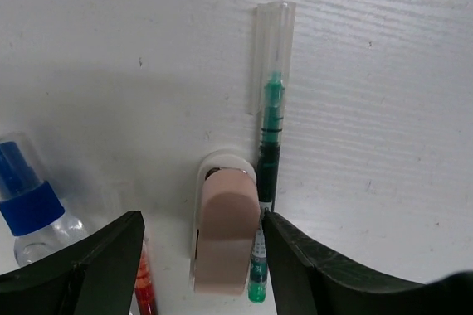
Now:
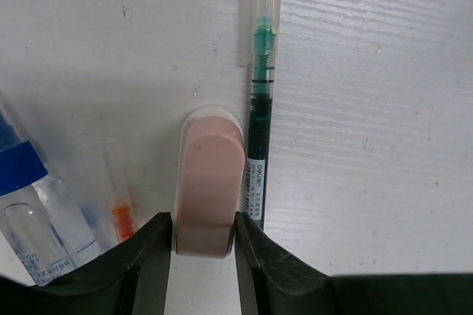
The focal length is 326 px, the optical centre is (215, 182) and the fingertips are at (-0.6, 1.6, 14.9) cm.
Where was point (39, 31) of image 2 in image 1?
[59, 79]
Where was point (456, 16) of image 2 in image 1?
[458, 71]
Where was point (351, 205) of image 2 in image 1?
[354, 243]
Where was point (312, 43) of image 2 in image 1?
[319, 93]
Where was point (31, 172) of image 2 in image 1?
[49, 212]
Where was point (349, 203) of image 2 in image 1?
[352, 241]
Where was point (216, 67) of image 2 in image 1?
[227, 114]
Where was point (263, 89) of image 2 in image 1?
[271, 137]
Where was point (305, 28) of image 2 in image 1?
[313, 79]
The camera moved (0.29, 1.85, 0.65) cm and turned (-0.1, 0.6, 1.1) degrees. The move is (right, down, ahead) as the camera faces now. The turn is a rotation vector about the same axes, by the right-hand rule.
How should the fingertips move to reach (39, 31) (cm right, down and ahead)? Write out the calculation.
In image 1: (59, 79)
Lens distortion: small
With the camera's turn undone = (59, 79) rotated by (0.1, -0.6, -1.1) degrees = (53, 81)
Parallax in y = 81 - 31 = 50 px
Pixels from centre = 81 - 182 = -101 px
Depth = (focal length * move down - pixels from centre * move ahead) / parallax = (326 * 1.85 - (-101) * 0.65) / 50 = (603.1 - (-65.65)) / 50 = 668.75 / 50 = 13.4 cm
Right of the camera ≈ -7.4 cm
Down from the camera ≈ -6.3 cm
Offset = (right, down, depth) - fingertips = (-7.4, -6.3, 13.4) - (-0.6, 1.6, 14.9) = (-6.8, -7.9, -1.5) cm
Between the fingers? no
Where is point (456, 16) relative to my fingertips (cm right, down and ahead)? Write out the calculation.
In image 1: (458, 71)
Lens distortion: small
With the camera's turn undone = (458, 71) rotated by (0.1, -0.6, -1.1) degrees = (451, 67)
Parallax in y = 67 - 16 = 51 px
Pixels from centre = 67 - 182 = -115 px
Depth = (focal length * move down - pixels from centre * move ahead) / parallax = (326 * 1.85 - (-115) * 0.65) / 51 = (603.1 - (-74.75)) / 51 = 677.85 / 51 = 13.3 cm
Right of the camera ≈ 10.0 cm
Down from the camera ≈ -6.9 cm
Offset = (right, down, depth) - fingertips = (10.0, -6.9, 13.3) - (-0.6, 1.6, 14.9) = (10.6, -8.5, -1.6) cm
Between the fingers? no
